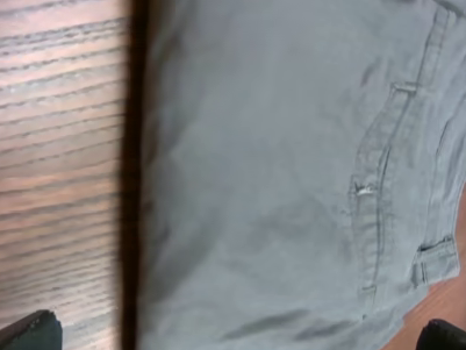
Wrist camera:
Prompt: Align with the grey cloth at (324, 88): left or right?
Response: Right

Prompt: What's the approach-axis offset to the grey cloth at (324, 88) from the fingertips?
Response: Around 12.4 cm

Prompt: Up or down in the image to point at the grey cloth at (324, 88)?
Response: Up

